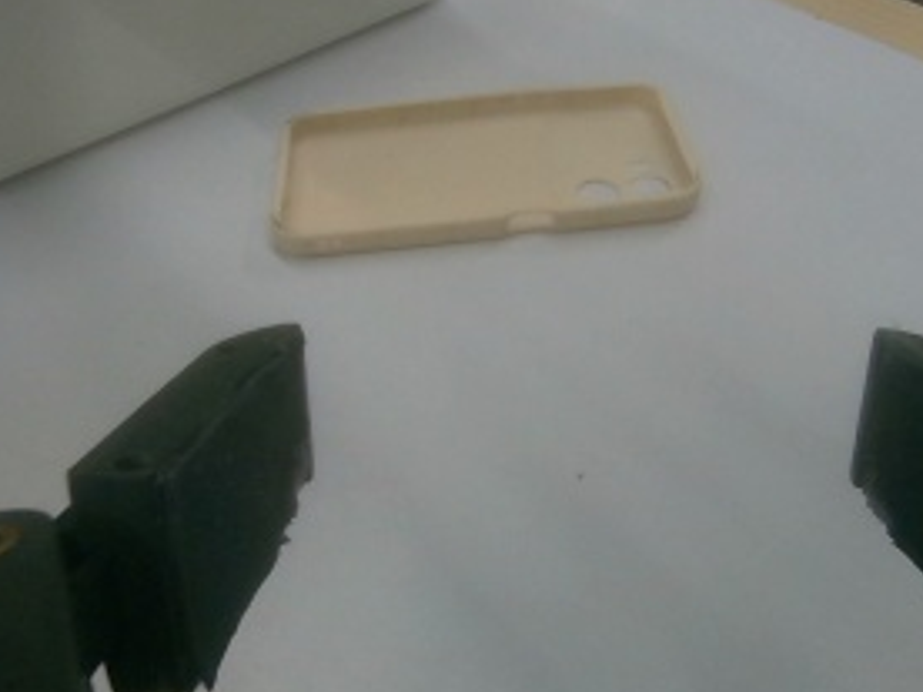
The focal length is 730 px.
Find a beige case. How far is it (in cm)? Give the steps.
Position in the image: (479, 165)
Edges: (278, 188), (684, 147)
Span in the image = sqrt((684 - 278)^2 + (188 - 147)^2) = 408 px
True span ≈ 16.7 cm
Depth = focal length * true span / span in the image = 730 * 16.7 / 408 = 29.9 cm
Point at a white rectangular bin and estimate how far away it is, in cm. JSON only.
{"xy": [108, 31], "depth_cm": 29.2}
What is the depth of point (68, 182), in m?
0.304
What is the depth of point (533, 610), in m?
0.190
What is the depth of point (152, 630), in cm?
6.7
